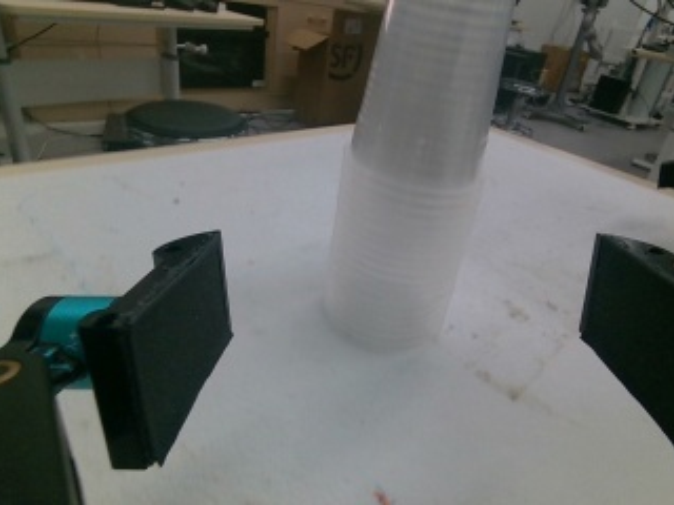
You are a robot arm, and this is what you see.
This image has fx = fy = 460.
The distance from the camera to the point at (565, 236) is 39.8 centimetres.
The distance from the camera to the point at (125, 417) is 7.0 centimetres.
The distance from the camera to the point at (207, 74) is 251.2 centimetres.
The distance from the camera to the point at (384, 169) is 20.0 centimetres.
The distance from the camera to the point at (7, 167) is 37.3 centimetres.
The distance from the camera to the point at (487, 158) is 57.1 centimetres.
